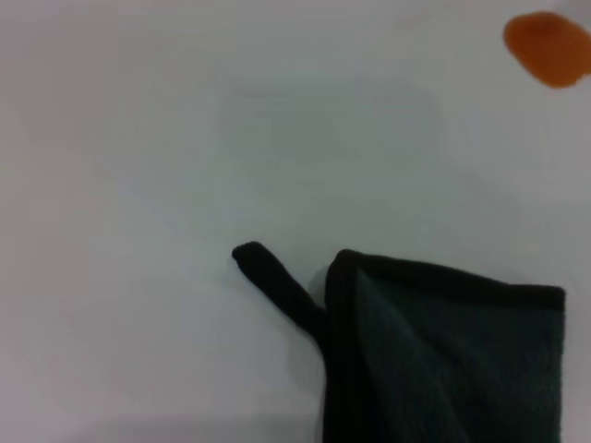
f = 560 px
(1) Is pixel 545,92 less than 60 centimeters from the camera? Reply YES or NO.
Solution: YES.
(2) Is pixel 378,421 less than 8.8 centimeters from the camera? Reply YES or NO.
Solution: NO.
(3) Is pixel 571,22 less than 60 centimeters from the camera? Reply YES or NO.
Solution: YES.
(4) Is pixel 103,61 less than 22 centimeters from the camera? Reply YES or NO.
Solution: NO.
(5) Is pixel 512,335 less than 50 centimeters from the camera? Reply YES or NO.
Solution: YES.
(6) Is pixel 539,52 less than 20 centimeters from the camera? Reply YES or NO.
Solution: NO.
